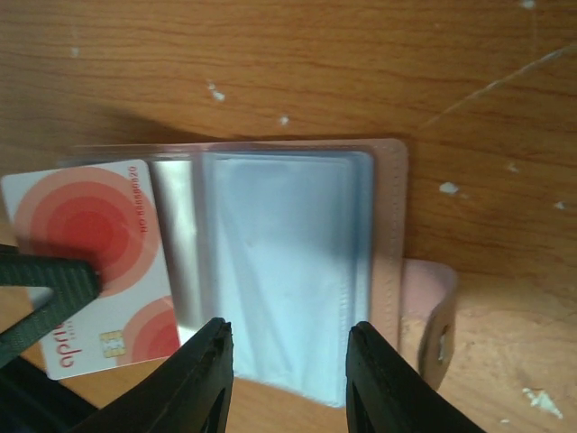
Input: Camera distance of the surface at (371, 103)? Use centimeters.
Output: 11.9 centimeters
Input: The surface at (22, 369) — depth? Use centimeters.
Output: 26.4 centimeters
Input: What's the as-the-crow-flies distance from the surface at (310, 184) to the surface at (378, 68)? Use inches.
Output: 1.7 inches
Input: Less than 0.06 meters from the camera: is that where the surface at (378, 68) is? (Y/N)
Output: N
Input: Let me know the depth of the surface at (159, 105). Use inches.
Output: 6.2 inches
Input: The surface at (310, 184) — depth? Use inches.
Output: 4.9 inches
